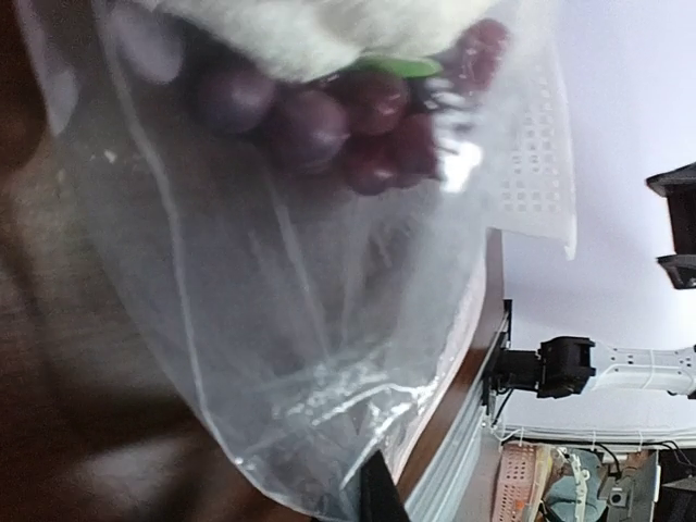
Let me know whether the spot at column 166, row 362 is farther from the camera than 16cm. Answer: No.
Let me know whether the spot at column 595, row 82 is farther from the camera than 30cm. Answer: Yes.
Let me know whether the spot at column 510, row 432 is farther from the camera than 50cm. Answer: Yes.
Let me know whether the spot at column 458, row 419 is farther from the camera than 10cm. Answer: Yes.
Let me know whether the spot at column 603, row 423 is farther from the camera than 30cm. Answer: Yes.
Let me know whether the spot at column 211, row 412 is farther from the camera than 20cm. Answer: No.
